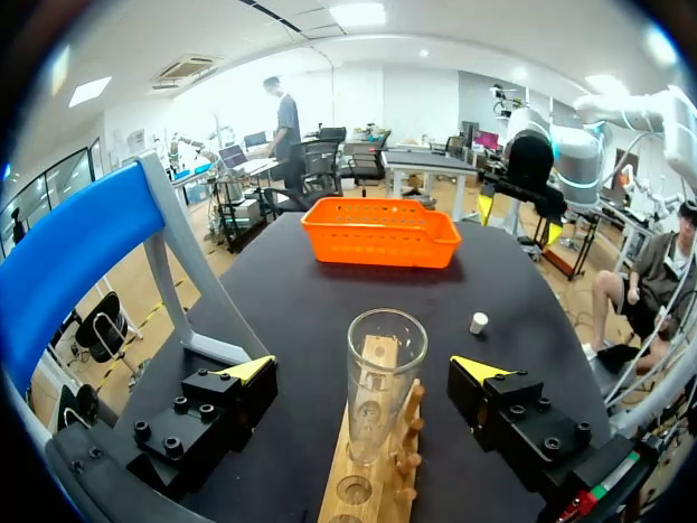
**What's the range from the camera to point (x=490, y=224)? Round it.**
~2.1m

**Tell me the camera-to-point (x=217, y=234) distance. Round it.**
~2.5m

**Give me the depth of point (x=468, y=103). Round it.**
~3.8m

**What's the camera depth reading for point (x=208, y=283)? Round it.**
~0.2m

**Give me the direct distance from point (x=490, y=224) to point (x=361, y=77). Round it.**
~4.0m

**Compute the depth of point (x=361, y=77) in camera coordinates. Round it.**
~3.9m

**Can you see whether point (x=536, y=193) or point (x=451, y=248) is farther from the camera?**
Point (x=451, y=248)

